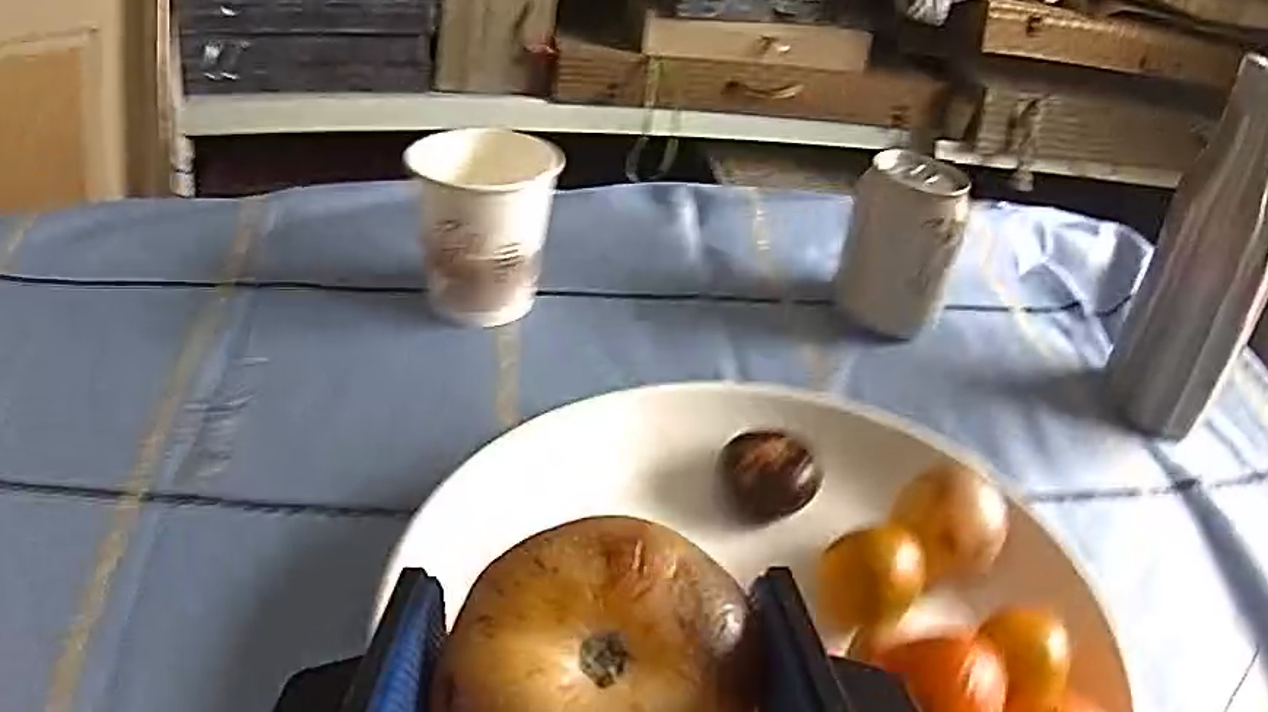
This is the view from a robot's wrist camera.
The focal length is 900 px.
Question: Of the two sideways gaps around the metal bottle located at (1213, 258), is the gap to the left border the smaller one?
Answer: no

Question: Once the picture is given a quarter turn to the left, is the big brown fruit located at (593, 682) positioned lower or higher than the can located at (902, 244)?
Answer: lower

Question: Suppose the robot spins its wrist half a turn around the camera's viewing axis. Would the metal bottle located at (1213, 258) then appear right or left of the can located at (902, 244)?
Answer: left

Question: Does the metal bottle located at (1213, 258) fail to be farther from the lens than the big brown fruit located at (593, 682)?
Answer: no

